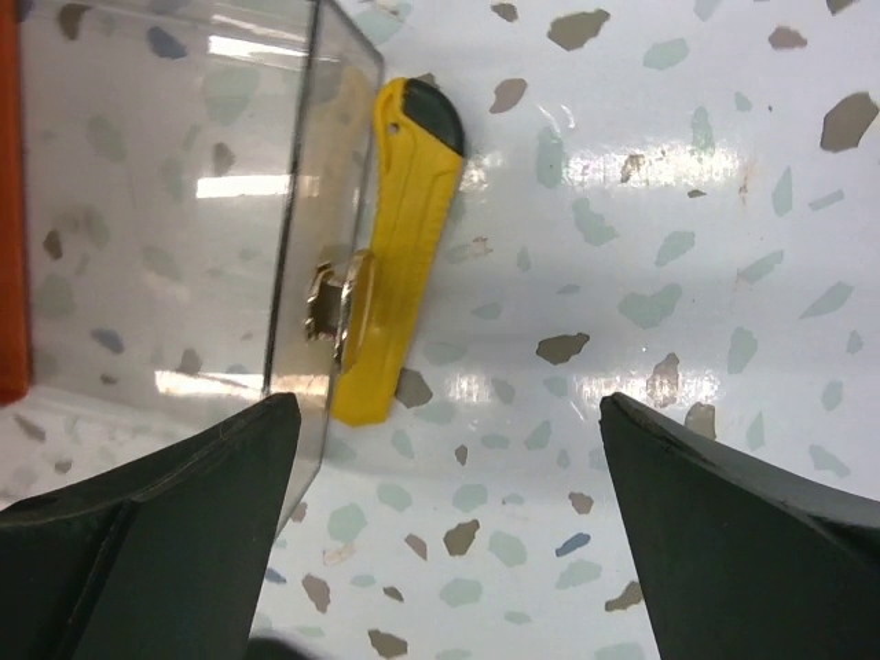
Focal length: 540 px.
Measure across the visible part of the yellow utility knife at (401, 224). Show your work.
True span ≈ 12.5 cm
Edges: (363, 424), (428, 84)
Apparent span = √((428 - 363)² + (424 - 84)²) = 346 px
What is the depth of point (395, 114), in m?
0.176
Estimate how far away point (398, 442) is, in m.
0.220
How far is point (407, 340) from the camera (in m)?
0.200
